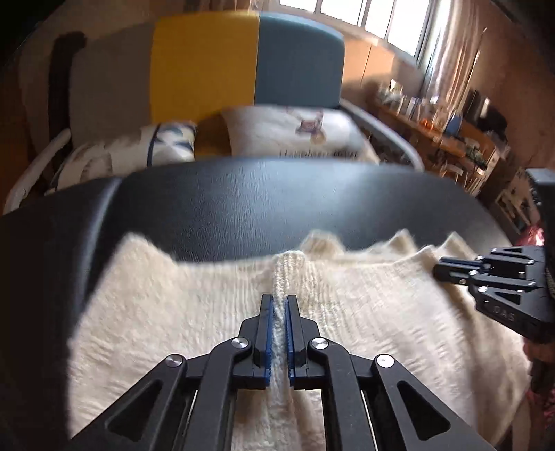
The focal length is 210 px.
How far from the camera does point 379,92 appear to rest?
0.972 m

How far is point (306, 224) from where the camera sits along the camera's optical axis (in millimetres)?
224

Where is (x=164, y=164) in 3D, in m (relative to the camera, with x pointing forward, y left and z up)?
(0.272, 0.162, 0.091)

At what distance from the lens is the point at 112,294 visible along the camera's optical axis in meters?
0.119

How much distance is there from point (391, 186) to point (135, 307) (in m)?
0.380

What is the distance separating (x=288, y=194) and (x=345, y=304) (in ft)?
0.511

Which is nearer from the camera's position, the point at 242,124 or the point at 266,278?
the point at 266,278

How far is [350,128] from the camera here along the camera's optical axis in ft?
2.243

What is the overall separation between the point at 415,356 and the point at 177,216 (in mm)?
242

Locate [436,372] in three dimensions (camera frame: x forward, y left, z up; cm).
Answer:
(8.7, -10.8, -9.5)

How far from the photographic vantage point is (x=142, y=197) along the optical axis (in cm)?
21.9

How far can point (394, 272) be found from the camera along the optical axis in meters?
0.157

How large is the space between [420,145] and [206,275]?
44.94 inches

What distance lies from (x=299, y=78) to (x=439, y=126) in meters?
1.047

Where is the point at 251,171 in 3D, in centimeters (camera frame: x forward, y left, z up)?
(28.1, 3.5, 7.3)

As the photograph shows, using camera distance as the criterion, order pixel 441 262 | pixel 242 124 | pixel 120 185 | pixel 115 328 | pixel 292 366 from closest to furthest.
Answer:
pixel 292 366 < pixel 115 328 < pixel 441 262 < pixel 120 185 < pixel 242 124

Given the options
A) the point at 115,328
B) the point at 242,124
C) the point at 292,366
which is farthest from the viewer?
the point at 242,124

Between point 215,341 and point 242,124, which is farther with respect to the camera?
point 242,124

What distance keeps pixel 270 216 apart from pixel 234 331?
13.2 cm

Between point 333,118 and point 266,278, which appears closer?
point 266,278

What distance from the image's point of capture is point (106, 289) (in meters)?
0.120

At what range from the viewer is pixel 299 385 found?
0.061 meters

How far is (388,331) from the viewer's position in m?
0.117
